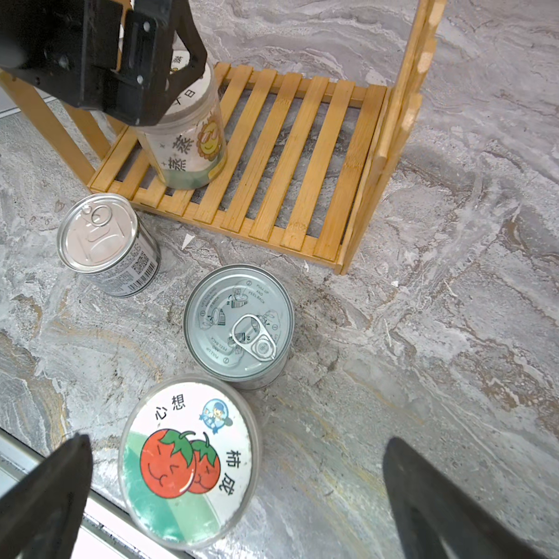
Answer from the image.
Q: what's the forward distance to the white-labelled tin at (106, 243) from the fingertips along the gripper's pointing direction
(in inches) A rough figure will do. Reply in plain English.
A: The white-labelled tin at (106, 243) lies ahead of the gripper tips, along the gripper axis, by 8 in.
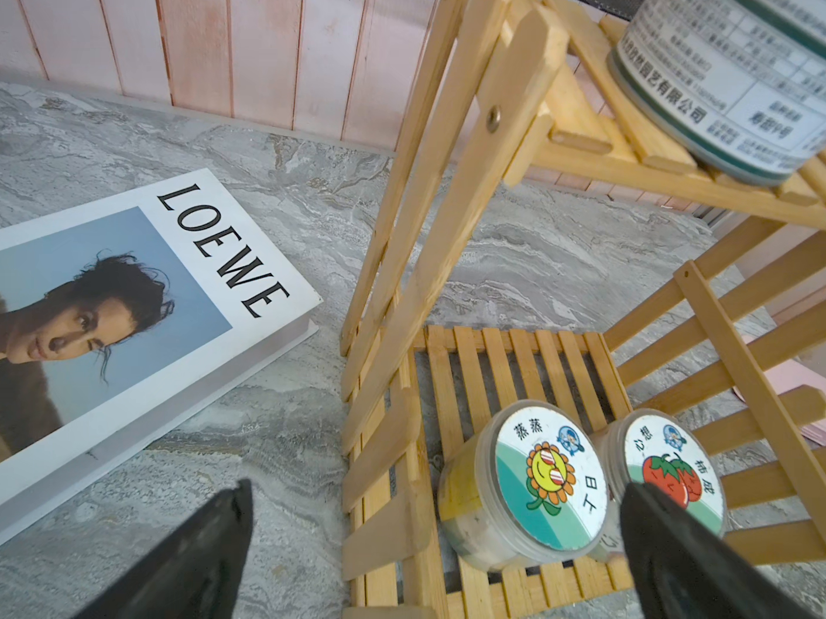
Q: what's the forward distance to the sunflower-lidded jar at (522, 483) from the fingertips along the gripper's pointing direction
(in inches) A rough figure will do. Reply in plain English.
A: The sunflower-lidded jar at (522, 483) lies ahead of the gripper tips, along the gripper axis, by 3 in.
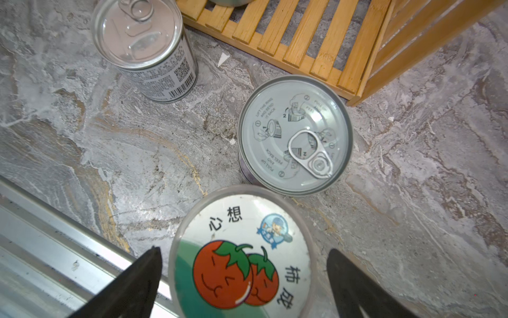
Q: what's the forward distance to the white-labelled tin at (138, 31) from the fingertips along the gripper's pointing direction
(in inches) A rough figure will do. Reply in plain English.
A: The white-labelled tin at (138, 31) lies ahead of the gripper tips, along the gripper axis, by 5 in.
